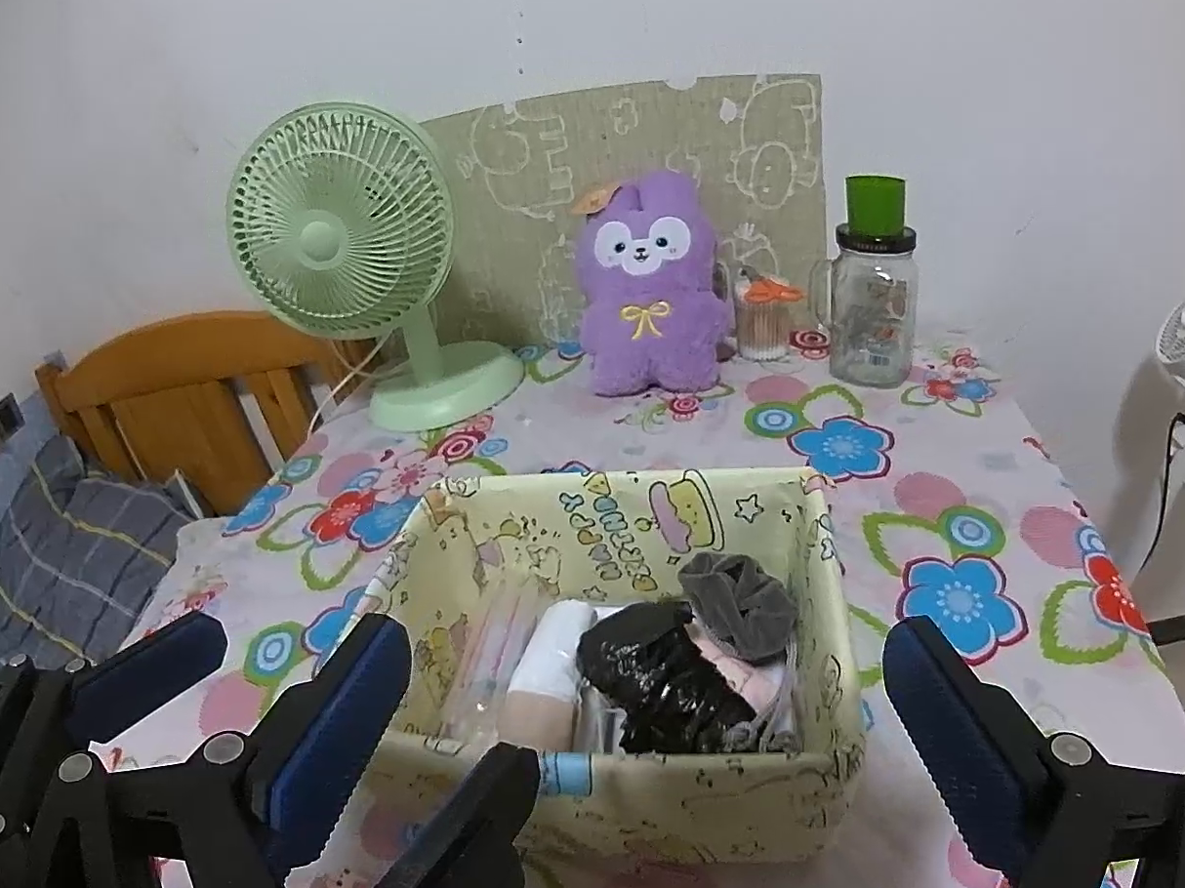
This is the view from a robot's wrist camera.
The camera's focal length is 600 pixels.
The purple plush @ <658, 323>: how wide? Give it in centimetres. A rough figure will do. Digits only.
12
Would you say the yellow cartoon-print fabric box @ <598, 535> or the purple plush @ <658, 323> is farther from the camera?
purple plush
